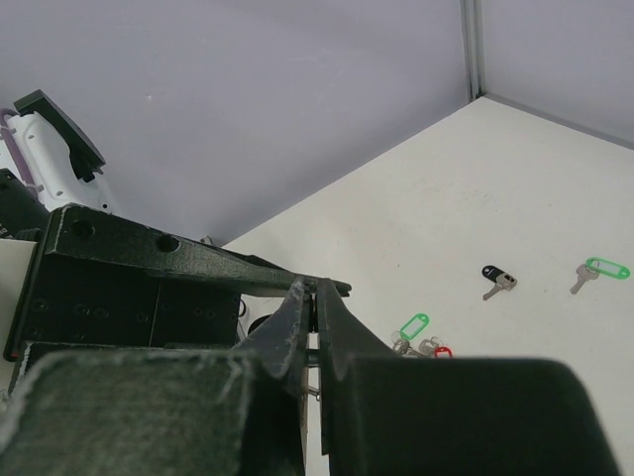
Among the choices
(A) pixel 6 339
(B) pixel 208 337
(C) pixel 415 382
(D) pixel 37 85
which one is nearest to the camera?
(C) pixel 415 382

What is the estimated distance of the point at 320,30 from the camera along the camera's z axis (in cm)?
71.7

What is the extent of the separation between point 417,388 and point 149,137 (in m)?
0.765

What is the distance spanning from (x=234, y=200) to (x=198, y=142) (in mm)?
151

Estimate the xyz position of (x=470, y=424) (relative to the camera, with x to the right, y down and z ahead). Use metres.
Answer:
(0.012, 0.015, 0.031)

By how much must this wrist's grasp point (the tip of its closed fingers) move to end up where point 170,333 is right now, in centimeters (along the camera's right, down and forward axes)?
(-6.1, 2.2, 1.3)

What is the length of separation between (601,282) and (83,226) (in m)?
0.577

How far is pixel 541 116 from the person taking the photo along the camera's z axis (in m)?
0.772

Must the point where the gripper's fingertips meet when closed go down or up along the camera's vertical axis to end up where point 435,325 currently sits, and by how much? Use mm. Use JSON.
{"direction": "down", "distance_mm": 99}

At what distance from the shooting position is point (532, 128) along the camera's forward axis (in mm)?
750

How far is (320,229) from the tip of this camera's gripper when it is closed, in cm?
60.2

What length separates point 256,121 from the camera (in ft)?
2.509

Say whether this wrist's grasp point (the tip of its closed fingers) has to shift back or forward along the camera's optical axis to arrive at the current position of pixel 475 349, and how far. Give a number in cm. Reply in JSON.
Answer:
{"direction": "forward", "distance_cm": 34.1}

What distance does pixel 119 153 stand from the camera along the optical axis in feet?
2.276

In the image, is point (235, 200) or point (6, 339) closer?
point (6, 339)

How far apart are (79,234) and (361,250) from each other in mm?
554

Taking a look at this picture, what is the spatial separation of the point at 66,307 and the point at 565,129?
832mm

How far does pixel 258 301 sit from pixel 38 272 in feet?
1.779

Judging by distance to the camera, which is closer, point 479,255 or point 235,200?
point 479,255

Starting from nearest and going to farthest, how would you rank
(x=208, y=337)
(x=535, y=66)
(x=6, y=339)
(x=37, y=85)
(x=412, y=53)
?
(x=6, y=339) → (x=208, y=337) → (x=37, y=85) → (x=535, y=66) → (x=412, y=53)

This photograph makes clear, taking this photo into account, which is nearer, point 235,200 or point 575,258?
point 575,258

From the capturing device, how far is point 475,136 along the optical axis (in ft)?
2.601

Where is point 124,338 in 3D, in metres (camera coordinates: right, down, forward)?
(-0.076, 0.038, 0.151)

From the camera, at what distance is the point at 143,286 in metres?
0.159

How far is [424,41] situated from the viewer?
0.816 metres

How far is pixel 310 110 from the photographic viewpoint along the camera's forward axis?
799 mm

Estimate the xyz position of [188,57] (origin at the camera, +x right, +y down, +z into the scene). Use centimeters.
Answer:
(-22.2, -31.3, 65.3)
